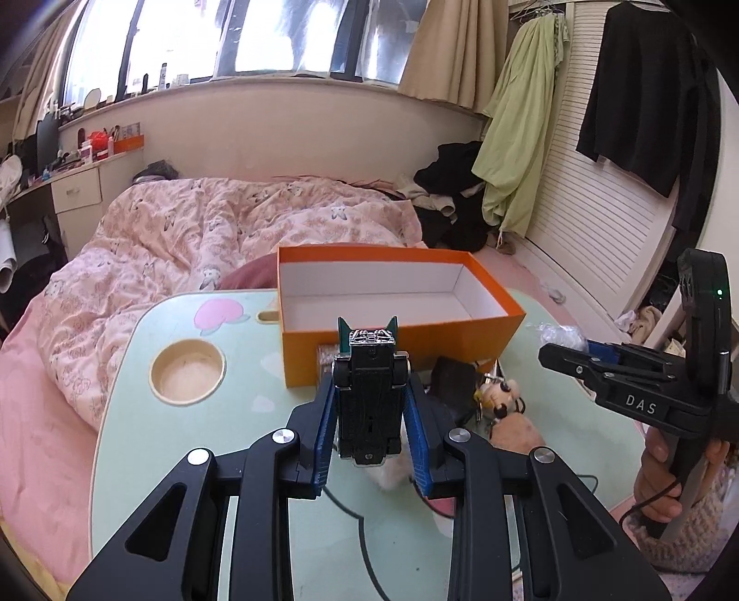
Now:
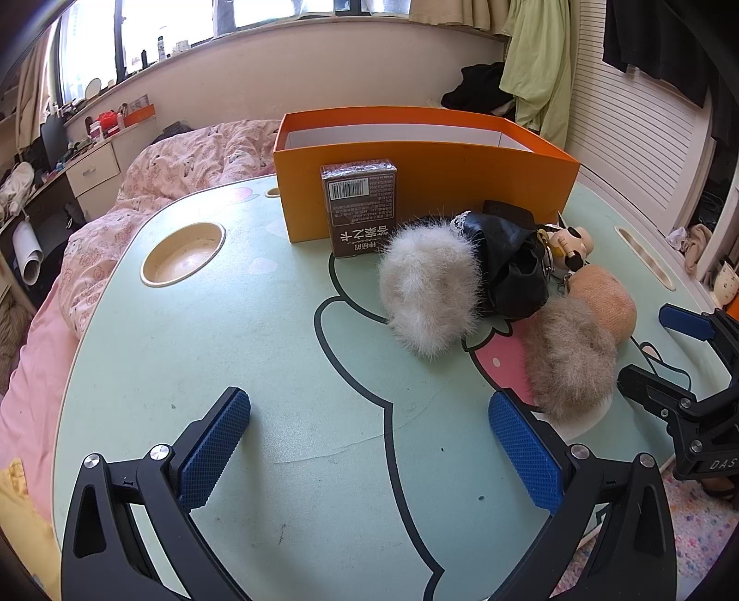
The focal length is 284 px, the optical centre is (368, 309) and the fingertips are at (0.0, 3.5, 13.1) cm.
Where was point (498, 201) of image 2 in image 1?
[449, 358]
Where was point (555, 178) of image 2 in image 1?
[498, 332]
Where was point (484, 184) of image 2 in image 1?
[439, 349]
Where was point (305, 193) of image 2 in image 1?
[303, 360]
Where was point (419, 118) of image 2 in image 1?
[394, 256]
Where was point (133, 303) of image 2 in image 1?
[145, 412]
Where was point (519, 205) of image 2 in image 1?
[465, 361]
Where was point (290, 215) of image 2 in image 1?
[289, 370]
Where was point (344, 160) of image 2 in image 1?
[335, 341]
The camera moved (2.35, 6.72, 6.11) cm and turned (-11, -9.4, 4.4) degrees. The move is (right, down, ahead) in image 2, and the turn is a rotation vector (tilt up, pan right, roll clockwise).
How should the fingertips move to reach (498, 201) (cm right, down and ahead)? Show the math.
Match in image 1: (449, 358)
Lens distortion: too large to triangulate
Estimated depth ≈ 18.5 cm
Right of the camera ≈ 9.7 cm
Down from the camera ≈ -8.0 cm
From the fingertips = (right, down, depth) − fingertips = (9.7, -8.0, 18.5) − (0.0, 3.5, 13.1) = (9.7, -11.5, 5.4) cm
Between the fingers? no
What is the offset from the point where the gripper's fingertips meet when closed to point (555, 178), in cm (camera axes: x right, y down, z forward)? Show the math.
Match in image 1: (498, 332)
Lens distortion: too large to triangulate
Estimated depth ≈ 17.3 cm
Right of the camera ≈ 15.0 cm
Down from the camera ≈ -10.5 cm
From the fingertips = (right, down, depth) − fingertips = (15.0, -10.5, 17.3) − (0.0, 3.5, 13.1) = (15.0, -14.0, 4.2) cm
Between the fingers? no
